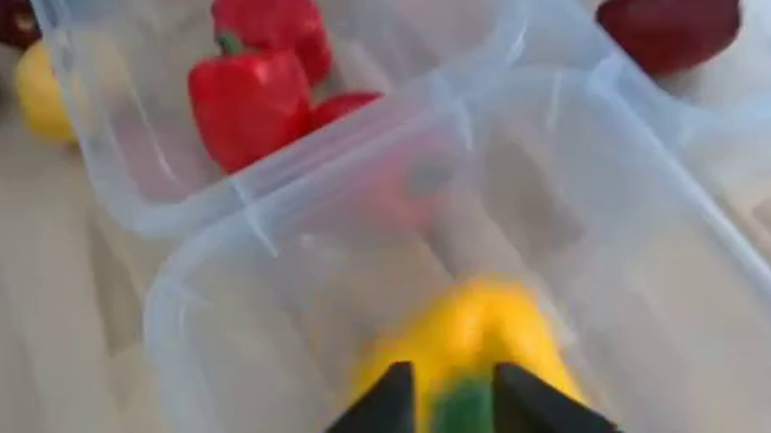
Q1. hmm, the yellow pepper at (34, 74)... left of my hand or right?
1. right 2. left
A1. 2

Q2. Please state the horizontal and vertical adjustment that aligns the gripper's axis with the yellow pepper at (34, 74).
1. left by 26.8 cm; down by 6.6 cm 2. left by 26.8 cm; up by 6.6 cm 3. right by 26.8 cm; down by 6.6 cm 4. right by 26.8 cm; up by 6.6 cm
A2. 2

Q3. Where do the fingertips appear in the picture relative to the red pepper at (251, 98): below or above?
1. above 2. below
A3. 2

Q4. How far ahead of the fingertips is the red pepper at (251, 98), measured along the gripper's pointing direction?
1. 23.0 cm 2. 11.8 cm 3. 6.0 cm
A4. 1

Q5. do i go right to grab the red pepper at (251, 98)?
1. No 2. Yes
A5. 1

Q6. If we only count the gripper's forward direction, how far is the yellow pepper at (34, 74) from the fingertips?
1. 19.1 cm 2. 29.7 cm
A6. 2

